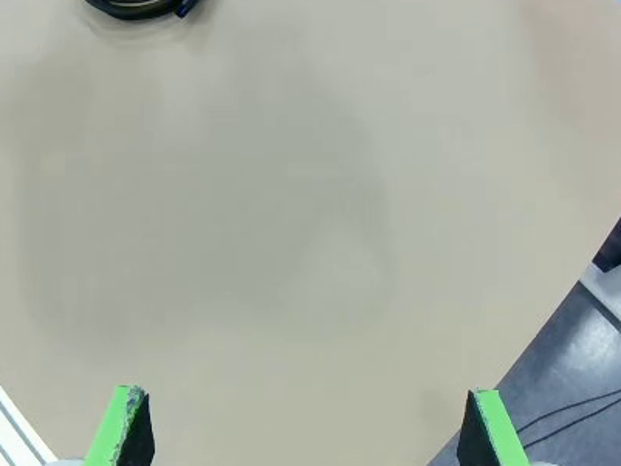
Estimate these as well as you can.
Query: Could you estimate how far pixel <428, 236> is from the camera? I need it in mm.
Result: 377
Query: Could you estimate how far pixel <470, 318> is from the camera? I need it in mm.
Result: 360
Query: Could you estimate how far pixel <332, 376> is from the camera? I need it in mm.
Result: 350
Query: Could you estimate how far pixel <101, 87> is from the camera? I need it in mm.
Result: 417
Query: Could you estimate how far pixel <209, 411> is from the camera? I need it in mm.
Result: 343
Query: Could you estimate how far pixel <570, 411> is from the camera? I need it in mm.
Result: 1205
